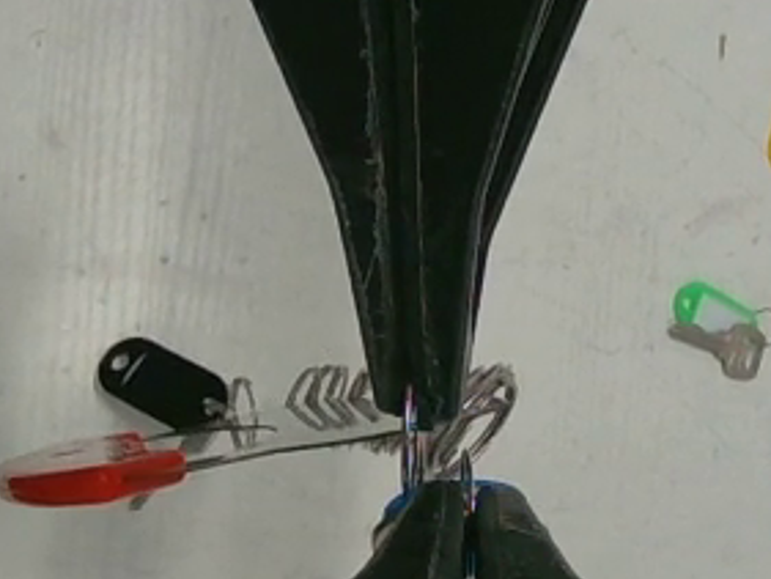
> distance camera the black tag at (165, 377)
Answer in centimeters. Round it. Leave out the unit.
36
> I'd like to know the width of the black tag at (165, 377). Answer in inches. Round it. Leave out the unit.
1
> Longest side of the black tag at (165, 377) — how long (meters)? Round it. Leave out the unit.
0.04
